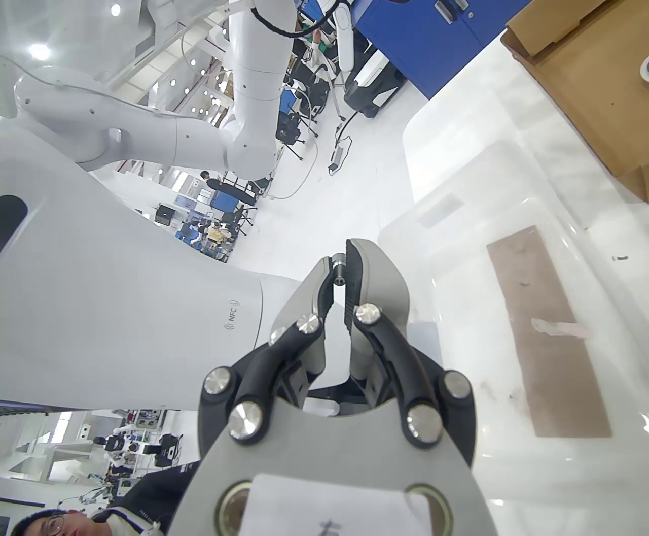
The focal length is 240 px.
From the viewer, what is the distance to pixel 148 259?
10.88 inches

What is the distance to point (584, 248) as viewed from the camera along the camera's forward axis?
0.773ft

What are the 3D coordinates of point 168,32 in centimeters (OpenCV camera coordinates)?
(-299.7, -413.6, 399.4)

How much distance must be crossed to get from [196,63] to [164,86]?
85.8 cm

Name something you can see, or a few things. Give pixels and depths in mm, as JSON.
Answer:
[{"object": "small silver bolt", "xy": [339, 271], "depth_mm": 119}]

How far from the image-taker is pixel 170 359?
26.7 centimetres

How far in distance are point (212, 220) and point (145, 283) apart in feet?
14.905

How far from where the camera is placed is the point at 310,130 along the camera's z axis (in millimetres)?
3704

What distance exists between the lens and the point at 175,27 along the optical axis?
4061mm

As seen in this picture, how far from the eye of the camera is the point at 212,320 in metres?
0.302

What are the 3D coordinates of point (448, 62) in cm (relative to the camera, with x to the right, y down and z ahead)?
(52.1, -86.5, 102.5)

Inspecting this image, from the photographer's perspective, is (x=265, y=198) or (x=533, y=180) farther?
(x=265, y=198)

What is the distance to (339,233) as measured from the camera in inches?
85.24

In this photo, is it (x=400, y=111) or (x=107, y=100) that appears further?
(x=400, y=111)

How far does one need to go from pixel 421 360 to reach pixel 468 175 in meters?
0.274

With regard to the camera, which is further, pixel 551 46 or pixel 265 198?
pixel 265 198

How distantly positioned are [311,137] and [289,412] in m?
4.143

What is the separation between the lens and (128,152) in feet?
1.182
